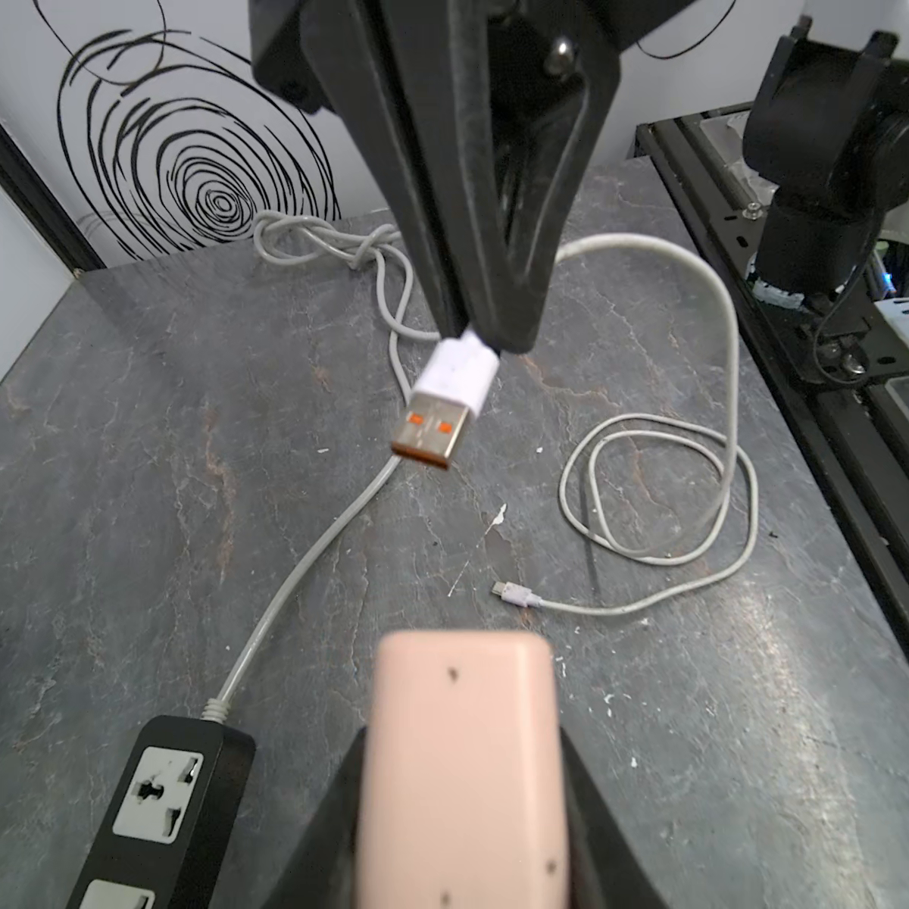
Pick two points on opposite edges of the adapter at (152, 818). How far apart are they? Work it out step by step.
Real size ≈ 5.7 cm
Edges: (111, 802), (225, 849)
Apparent size = √((225 - 111)² + (849 - 802)²) = 123 px
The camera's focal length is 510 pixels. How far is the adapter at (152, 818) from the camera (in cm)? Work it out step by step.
Depth = focal length · real size / apparent size = 510 · 5.7 / 123 = 23.6 cm
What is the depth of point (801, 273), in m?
0.348
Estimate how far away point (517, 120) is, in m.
0.128
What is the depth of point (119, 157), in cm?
60.8
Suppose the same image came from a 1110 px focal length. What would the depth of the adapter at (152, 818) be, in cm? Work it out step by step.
Depth = focal length · real size / apparent size = 1110 · 5.7 / 123 = 51.4 cm
